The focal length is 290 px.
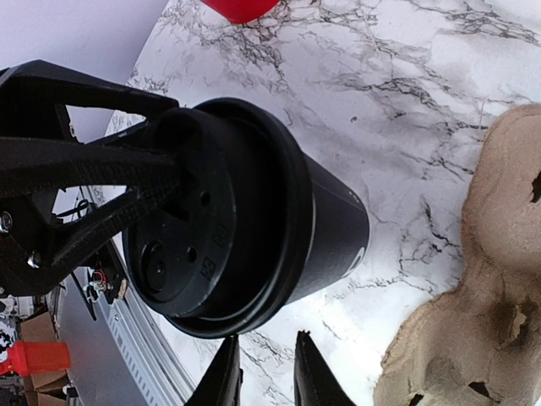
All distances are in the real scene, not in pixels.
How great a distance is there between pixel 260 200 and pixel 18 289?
100 millimetres

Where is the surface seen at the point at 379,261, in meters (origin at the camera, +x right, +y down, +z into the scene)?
(0.069, 0.037, 0.163)

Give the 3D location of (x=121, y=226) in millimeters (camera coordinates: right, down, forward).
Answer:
(-51, 9, 95)

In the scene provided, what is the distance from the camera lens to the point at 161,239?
99 millimetres

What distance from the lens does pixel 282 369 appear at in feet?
0.627

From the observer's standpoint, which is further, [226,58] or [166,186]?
[226,58]

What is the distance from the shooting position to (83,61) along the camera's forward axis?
43.1 centimetres

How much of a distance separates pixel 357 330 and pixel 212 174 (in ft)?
0.463

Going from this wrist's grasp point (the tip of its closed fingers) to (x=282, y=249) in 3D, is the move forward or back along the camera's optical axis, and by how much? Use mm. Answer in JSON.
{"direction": "back", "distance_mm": 18}

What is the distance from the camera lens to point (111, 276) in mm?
374

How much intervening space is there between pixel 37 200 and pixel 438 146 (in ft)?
0.695

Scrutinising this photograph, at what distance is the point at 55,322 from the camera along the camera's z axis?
0.658 meters

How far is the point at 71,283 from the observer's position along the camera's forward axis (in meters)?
0.540

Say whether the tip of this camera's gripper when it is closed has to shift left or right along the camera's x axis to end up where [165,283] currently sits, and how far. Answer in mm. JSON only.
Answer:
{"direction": "left", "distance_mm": 35}

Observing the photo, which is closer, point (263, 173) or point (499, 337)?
point (263, 173)

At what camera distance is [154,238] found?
0.332 feet

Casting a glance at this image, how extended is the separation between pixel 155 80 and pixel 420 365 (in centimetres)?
44.5

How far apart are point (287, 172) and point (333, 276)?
0.250ft

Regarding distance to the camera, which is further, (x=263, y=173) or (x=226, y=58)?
(x=226, y=58)

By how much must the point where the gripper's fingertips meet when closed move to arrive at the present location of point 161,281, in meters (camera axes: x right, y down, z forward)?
(-0.037, -0.023, 0.003)

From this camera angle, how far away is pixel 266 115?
3.47 inches

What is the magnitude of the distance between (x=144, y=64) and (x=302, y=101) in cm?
35.4

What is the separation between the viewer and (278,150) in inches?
3.23

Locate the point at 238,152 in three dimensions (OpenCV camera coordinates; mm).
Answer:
(-7, -13, 79)

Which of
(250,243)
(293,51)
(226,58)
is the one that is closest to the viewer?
(250,243)

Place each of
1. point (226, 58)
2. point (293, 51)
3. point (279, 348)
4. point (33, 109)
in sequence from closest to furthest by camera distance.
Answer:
point (33, 109), point (279, 348), point (293, 51), point (226, 58)

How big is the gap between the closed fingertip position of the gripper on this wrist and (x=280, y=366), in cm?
12.3
